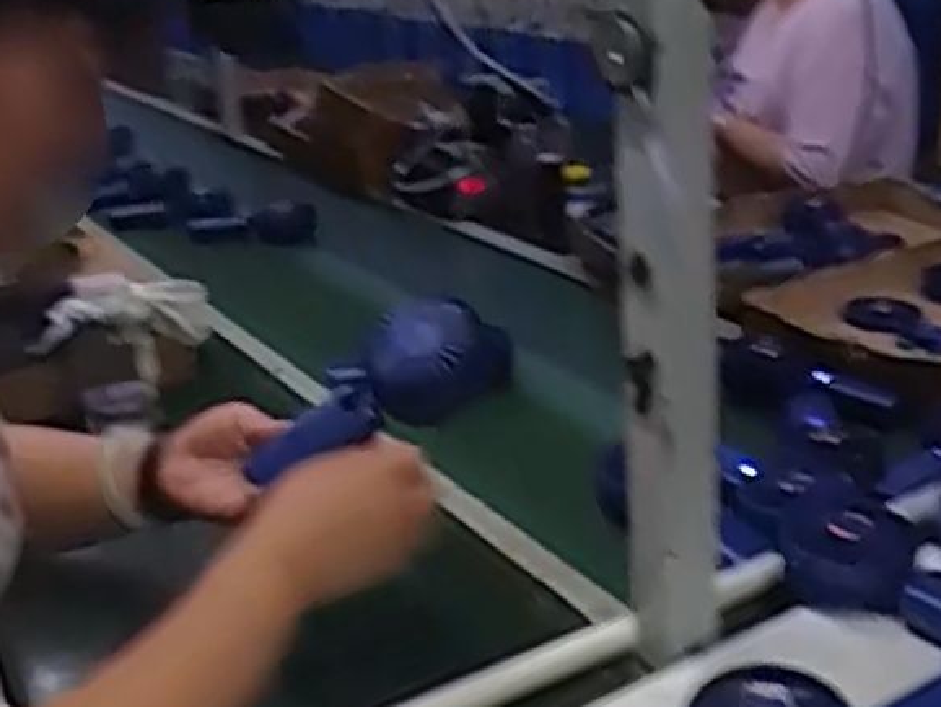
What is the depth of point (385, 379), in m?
0.793
